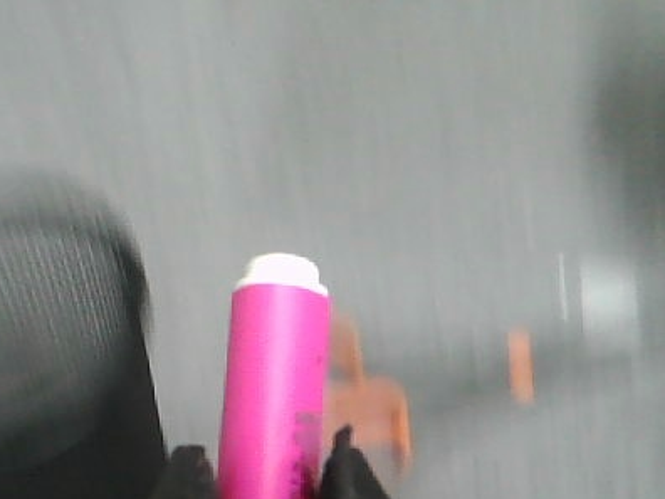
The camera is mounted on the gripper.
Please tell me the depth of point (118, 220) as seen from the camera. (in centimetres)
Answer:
40.4 cm
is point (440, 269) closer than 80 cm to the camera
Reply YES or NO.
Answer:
YES
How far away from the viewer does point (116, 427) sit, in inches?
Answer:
9.1 in
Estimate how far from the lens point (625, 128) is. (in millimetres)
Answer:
460 mm
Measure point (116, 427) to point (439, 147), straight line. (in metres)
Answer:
0.267 m
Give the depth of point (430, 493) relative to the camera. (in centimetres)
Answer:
30.0 cm
